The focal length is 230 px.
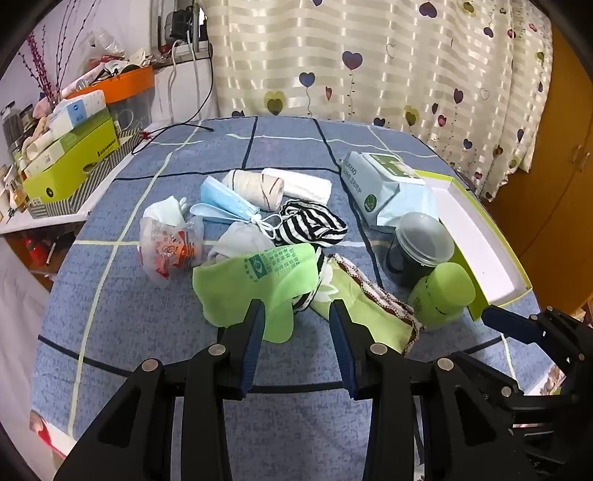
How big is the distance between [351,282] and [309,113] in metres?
0.574

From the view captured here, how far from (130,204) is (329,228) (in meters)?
0.308

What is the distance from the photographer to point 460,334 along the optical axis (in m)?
0.196

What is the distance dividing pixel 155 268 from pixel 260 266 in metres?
0.118

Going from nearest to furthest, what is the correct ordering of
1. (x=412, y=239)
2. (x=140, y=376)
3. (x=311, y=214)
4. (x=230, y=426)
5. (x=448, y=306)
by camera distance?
(x=140, y=376) < (x=230, y=426) < (x=448, y=306) < (x=412, y=239) < (x=311, y=214)

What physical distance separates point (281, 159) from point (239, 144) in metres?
0.111

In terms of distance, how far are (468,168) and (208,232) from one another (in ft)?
3.655

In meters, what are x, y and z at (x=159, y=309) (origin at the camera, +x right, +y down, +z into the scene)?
(-0.135, 0.061, 0.194)

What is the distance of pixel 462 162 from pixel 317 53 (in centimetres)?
80.2

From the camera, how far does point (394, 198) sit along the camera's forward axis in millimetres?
249

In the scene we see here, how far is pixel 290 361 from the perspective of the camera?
0.178 m

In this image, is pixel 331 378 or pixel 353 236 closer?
pixel 331 378

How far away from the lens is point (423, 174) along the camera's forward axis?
1.218 feet

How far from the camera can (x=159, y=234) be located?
0.197m

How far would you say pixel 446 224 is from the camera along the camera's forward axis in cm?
32.2

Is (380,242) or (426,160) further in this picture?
(426,160)

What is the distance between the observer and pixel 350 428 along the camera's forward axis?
138mm

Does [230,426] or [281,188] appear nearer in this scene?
[230,426]

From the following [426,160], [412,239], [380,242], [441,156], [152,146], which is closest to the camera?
[412,239]

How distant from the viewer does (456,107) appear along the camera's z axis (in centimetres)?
60.7

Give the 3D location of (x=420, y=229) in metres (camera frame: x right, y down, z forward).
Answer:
(0.135, -0.020, 0.217)

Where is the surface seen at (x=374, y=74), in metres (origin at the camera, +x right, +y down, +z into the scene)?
(0.248, -0.538, 0.520)

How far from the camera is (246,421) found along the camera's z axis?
13.8 centimetres
